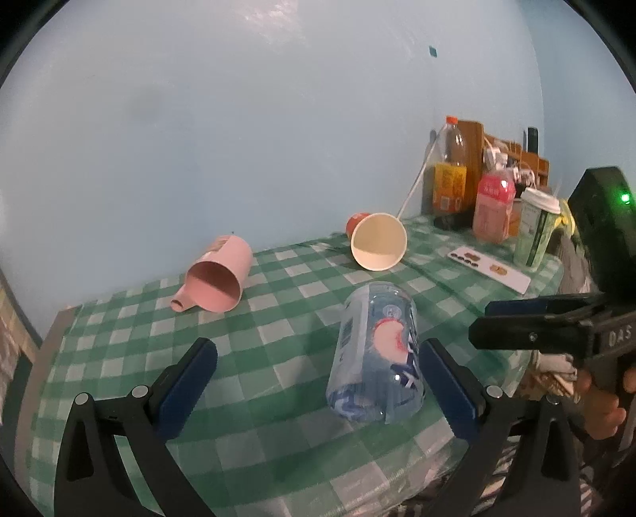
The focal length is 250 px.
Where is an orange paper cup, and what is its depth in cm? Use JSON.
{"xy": [378, 240], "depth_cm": 38.7}
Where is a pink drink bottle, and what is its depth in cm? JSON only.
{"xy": [493, 206], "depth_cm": 39.5}
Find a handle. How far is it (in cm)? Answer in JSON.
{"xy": [185, 299], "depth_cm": 28.8}
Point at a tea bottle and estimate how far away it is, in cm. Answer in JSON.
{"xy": [451, 170], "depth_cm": 48.6}
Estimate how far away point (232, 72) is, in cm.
28.3
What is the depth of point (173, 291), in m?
0.339
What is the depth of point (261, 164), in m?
0.382
